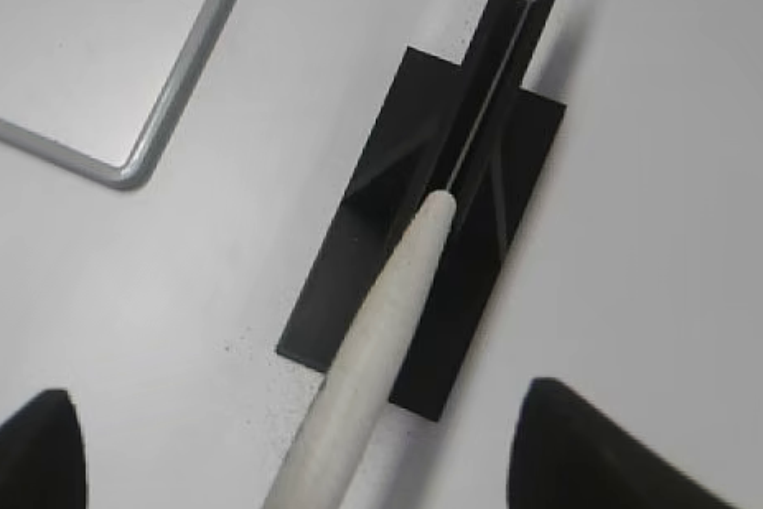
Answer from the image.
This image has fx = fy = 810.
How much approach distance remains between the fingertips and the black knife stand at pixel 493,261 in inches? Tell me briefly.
Around 9 in forward.
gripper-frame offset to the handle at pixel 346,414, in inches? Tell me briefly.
Go 1 in right, 2 in down and 3 in forward.
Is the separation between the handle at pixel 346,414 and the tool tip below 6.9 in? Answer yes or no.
yes
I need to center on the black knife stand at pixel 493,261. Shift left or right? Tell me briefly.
Right, that's it.
